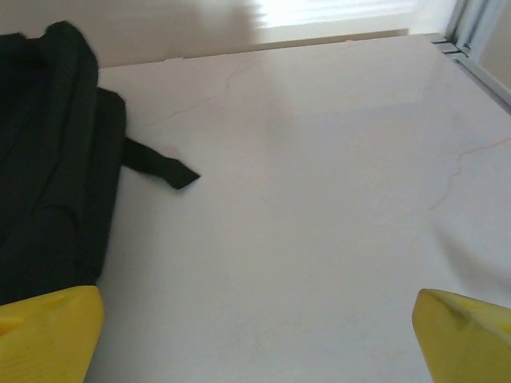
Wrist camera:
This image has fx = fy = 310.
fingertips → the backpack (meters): 0.156
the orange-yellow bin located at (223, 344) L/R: not visible
